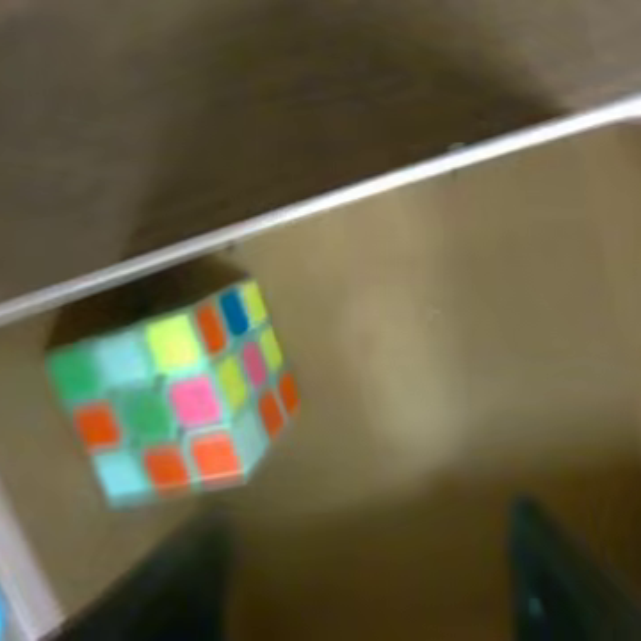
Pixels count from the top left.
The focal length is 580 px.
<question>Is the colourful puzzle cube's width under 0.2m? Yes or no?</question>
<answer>yes</answer>
